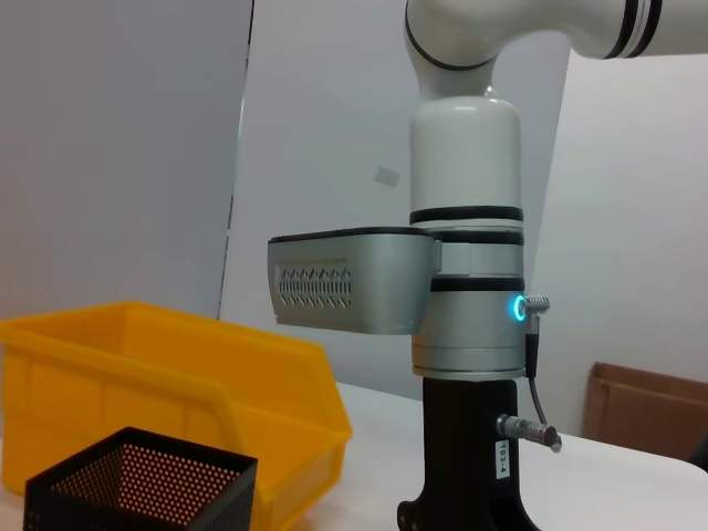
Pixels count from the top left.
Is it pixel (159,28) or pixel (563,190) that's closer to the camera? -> Pixel (159,28).
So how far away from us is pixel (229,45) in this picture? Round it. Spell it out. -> Eighty-two centimetres.
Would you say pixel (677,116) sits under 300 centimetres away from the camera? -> Yes.
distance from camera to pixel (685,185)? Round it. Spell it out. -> Two hundred thirty centimetres.
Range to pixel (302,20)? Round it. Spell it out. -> Eighty-six centimetres.
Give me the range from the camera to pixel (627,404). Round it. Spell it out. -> Two hundred forty-nine centimetres.
